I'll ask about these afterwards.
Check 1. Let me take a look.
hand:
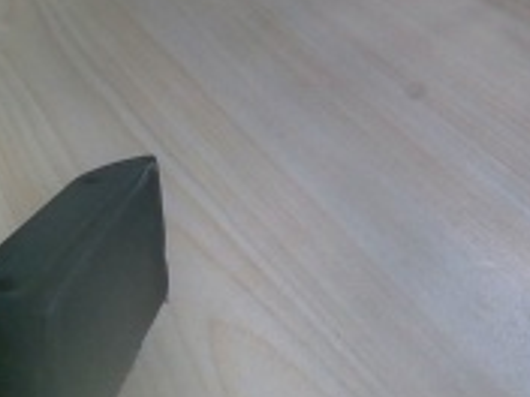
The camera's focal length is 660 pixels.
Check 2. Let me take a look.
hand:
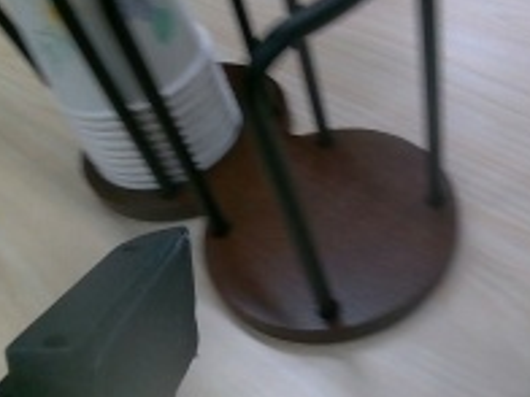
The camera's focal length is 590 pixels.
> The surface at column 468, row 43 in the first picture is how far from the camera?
~0.181m
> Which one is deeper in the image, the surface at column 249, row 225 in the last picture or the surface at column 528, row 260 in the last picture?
The surface at column 249, row 225 in the last picture
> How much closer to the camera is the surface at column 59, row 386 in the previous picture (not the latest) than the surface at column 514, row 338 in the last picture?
0.124m
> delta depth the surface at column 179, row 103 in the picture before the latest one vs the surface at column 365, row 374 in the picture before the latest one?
~0.072m
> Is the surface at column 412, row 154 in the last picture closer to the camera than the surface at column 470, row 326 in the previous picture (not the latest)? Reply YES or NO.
NO
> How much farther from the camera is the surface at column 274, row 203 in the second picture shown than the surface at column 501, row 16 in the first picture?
0.073m
